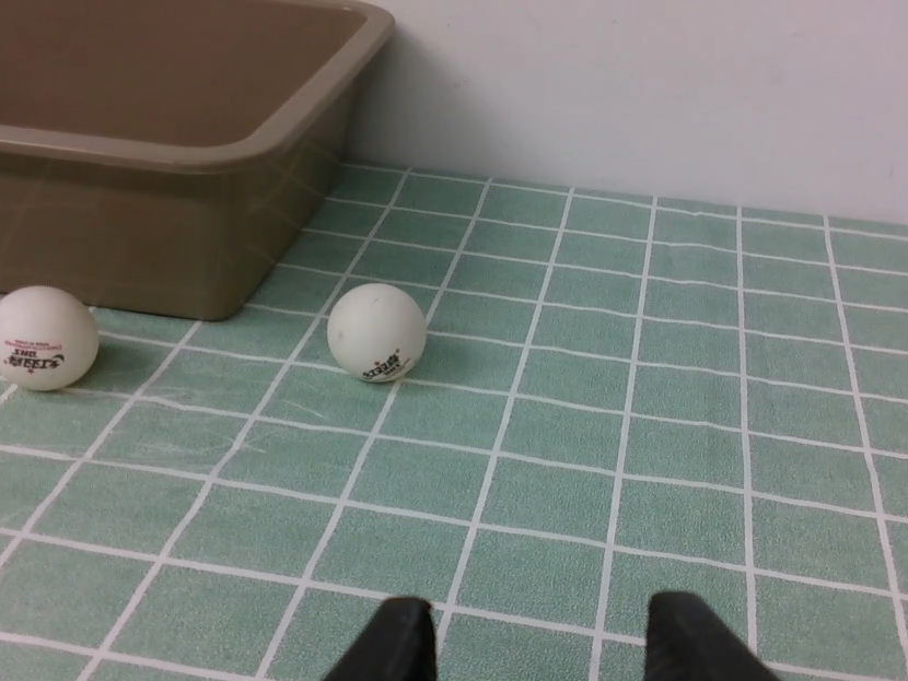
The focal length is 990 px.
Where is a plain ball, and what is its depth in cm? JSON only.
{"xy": [39, 326], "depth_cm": 37.3}
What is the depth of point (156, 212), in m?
0.392
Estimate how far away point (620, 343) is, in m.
0.450
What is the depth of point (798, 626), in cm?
32.1
